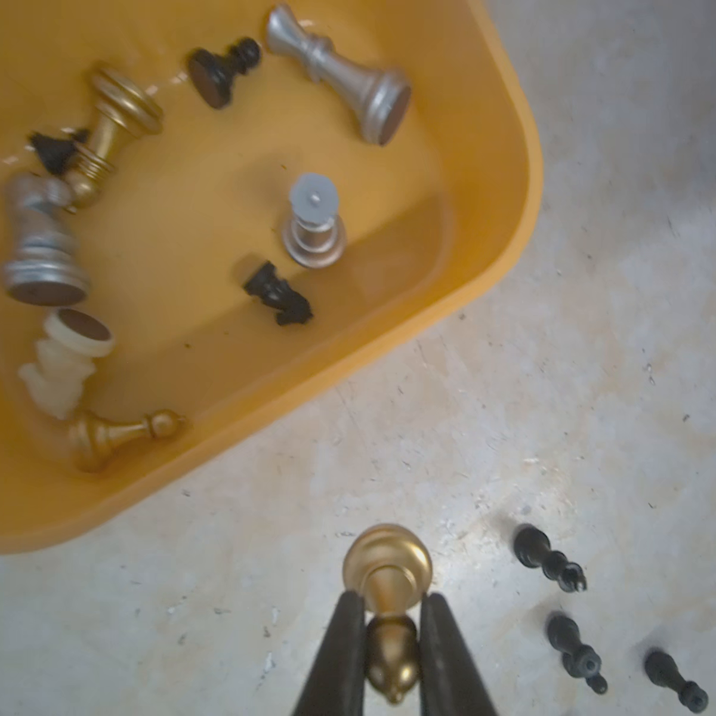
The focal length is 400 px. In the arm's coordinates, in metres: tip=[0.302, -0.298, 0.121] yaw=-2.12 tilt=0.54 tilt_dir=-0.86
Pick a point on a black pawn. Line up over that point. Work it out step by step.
Black pawn: pixel (213, 70)
Spot straight below the gripper: (377, 599)
Gap right in the picture ≈ -0.056 m
Gap up in the picture ≈ 0.176 m
Picture right, in the arm's axes = (cos(yaw), sin(yaw)) = (cos(-2.12), sin(-2.12)) = (-0.522, -0.853)
Picture up, in the arm's axes = (-sin(yaw), cos(yaw)) = (0.853, -0.522)
Move = gap right × picture right + gap up × picture up = -0.056 × (-0.522, -0.853) + 0.176 × (0.853, -0.522) = (0.179, -0.044) m
Goal = tip + move = (0.302, -0.298) + (0.179, -0.044) = (0.481, -0.342) m
Length of the move = √(0.179² + (-0.044)²) = 0.184 m
Lined up to begin with (within 0.02 m)? 0.184 ≥ 0.02, so no
